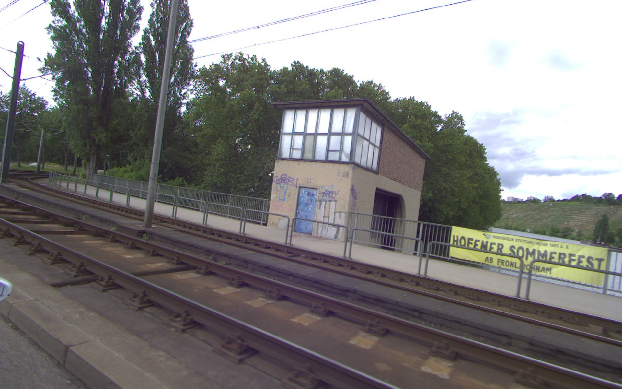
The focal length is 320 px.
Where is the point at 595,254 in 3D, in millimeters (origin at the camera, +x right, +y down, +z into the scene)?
(7775, 1346, 8788)

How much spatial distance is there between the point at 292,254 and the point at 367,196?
266 inches

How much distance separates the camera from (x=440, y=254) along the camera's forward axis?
36.0ft

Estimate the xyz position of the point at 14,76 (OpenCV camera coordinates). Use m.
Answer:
(-14.85, -6.07, 15.90)

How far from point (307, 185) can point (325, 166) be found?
1133 millimetres

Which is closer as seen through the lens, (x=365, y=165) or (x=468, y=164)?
(x=365, y=165)

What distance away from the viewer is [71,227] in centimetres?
799

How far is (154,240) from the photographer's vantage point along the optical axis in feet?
23.8

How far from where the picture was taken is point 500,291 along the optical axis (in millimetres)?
7557

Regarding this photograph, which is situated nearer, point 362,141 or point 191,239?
point 191,239

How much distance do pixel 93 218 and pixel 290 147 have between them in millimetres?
8019

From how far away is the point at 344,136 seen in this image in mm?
13074

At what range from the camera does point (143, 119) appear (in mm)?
34288

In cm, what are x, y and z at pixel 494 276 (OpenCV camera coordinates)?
(532, 206, 935)

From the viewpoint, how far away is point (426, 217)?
60610 mm

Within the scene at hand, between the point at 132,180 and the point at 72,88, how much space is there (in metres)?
18.4

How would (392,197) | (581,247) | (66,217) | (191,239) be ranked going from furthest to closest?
(392,197), (581,247), (66,217), (191,239)

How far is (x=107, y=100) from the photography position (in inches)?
1526

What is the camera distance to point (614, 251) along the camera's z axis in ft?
28.4

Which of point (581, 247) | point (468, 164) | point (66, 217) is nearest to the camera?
point (66, 217)

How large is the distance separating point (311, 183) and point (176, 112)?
2880cm

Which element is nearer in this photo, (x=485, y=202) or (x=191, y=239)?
(x=191, y=239)

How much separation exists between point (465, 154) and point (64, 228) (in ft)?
192
